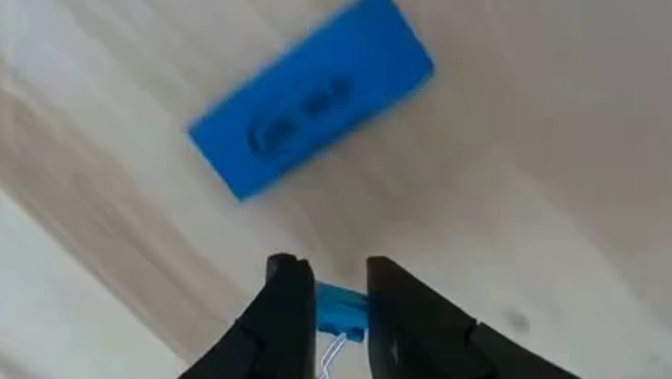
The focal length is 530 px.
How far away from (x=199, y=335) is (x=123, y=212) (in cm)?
3.7

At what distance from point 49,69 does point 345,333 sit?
0.293 ft

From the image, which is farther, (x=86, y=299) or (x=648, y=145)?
(x=86, y=299)

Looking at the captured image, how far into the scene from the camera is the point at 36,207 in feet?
0.42

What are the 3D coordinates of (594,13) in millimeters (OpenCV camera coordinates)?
(49, -34, 106)

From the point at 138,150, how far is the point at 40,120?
0.084ft

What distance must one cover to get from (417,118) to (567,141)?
31mm

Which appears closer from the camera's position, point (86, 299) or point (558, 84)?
point (558, 84)

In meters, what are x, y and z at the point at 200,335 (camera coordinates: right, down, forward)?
(-0.035, 0.037, 0.134)

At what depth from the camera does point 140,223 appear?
0.13 meters

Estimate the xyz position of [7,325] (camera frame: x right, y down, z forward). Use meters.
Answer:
(-0.091, 0.038, 0.139)

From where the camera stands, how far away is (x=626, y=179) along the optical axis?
0.377 feet

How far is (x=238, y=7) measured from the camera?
110mm

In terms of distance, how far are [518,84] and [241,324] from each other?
0.07m

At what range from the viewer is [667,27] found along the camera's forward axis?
10.6 cm

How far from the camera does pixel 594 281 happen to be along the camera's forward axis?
0.12m

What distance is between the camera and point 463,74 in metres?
0.11

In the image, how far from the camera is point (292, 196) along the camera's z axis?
12.1 centimetres

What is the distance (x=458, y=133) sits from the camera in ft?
0.38
